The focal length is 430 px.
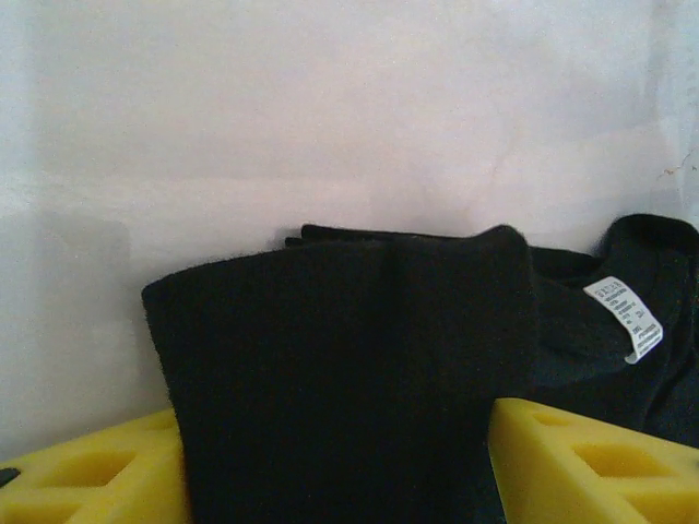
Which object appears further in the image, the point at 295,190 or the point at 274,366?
the point at 295,190

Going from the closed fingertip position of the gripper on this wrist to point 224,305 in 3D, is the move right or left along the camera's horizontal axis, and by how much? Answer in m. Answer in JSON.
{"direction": "left", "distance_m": 0.024}

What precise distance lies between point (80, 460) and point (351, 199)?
0.265 ft

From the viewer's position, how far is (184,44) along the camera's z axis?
9.2 centimetres

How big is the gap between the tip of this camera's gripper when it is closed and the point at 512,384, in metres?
0.035

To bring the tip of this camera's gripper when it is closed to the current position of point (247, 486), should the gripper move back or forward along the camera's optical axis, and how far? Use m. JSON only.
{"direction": "back", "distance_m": 0.020}

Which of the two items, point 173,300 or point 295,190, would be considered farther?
point 295,190

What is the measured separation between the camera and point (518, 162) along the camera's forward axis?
0.520ft

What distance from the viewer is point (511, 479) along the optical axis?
3.22 inches

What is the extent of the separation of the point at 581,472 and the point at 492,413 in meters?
0.030

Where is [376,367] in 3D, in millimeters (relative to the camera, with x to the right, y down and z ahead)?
(5, 20, 82)

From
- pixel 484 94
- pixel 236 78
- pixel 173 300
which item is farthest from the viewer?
pixel 484 94

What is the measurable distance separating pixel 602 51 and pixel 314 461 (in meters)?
0.218

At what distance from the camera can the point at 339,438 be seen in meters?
0.078

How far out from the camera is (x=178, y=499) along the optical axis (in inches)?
2.81

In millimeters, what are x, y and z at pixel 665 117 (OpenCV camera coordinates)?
(177, -81, 238)

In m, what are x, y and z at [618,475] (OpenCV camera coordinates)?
(0.045, 0.036, 0.071)

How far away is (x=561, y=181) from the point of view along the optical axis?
17.6 centimetres

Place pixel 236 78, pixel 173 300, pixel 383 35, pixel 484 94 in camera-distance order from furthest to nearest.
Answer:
1. pixel 484 94
2. pixel 383 35
3. pixel 236 78
4. pixel 173 300

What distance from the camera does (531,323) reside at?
0.100m

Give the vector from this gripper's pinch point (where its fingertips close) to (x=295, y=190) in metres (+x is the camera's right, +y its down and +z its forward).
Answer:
(-0.015, -0.052, 0.013)

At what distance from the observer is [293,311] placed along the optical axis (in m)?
0.079

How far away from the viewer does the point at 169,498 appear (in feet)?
0.224

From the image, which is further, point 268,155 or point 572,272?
point 572,272

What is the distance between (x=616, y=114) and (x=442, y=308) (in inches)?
7.03

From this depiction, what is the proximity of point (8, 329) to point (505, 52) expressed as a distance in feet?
0.546

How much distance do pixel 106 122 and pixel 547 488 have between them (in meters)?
0.102
